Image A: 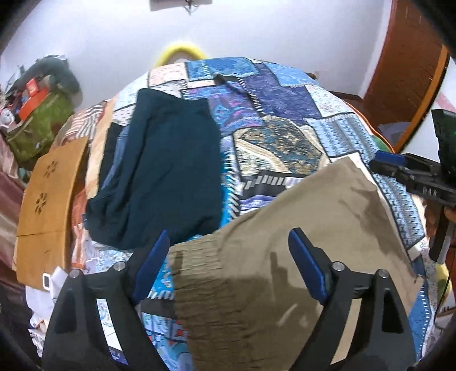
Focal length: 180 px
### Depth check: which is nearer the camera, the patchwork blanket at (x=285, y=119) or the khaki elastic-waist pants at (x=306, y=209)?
khaki elastic-waist pants

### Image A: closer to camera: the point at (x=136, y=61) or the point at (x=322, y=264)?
point at (x=322, y=264)

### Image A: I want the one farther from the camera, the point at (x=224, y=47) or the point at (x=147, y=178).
point at (x=224, y=47)

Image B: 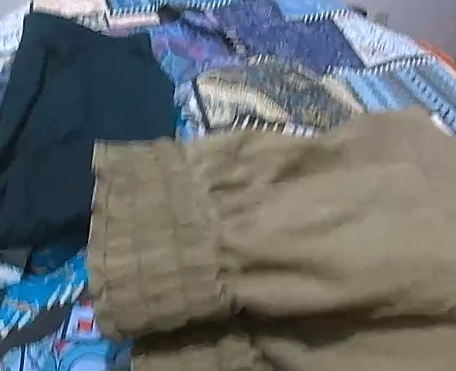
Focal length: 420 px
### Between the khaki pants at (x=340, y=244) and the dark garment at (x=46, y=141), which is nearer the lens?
khaki pants

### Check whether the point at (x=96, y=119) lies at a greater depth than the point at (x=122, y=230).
yes

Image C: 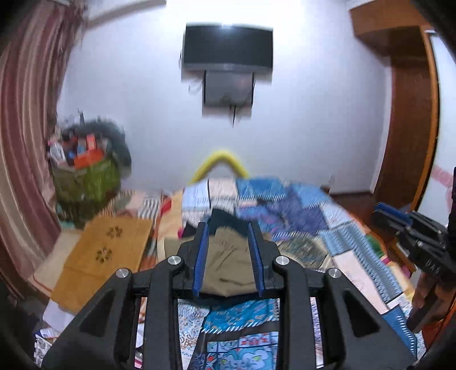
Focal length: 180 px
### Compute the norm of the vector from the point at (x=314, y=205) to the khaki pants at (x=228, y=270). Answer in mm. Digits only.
528

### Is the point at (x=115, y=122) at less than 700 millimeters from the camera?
no

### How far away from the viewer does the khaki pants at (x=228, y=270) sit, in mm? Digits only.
411

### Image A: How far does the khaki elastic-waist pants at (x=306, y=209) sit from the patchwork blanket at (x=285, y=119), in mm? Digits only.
245

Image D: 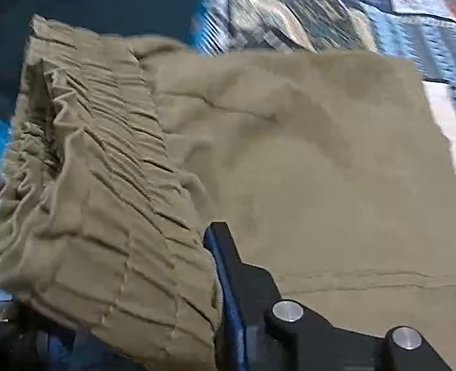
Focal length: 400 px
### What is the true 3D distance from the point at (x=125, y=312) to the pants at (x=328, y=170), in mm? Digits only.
156

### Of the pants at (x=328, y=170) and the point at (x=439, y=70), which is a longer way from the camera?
point at (x=439, y=70)

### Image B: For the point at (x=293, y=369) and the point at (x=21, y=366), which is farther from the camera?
point at (x=21, y=366)

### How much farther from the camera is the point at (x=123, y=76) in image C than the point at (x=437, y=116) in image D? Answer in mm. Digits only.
682

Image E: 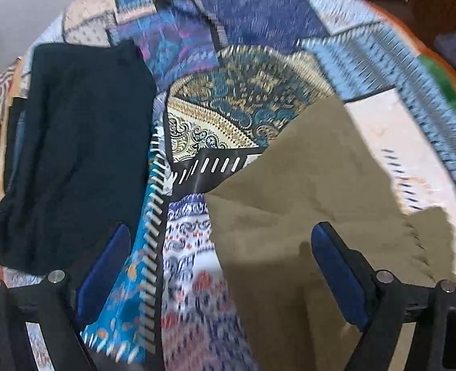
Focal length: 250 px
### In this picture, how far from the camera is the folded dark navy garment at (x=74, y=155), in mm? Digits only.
263

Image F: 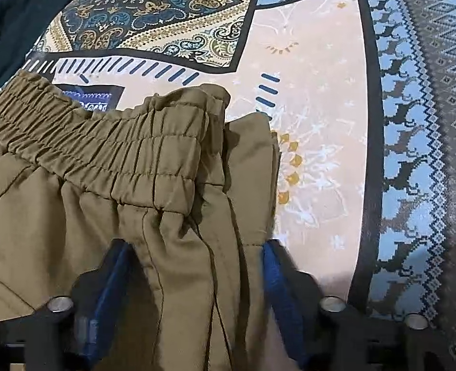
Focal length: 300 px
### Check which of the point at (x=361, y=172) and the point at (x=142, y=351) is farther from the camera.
point at (x=361, y=172)

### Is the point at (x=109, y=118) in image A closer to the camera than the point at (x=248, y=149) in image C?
yes

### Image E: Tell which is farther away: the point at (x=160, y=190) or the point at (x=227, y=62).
point at (x=227, y=62)

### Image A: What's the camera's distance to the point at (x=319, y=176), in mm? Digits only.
259

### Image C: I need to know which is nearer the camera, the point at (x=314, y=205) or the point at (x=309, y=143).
point at (x=314, y=205)

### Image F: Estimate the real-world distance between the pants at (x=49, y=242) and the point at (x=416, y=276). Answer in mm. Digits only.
144

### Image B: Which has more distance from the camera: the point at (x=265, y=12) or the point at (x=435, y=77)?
point at (x=265, y=12)

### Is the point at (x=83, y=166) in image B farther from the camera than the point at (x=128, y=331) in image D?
yes

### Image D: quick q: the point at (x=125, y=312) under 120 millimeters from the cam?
yes

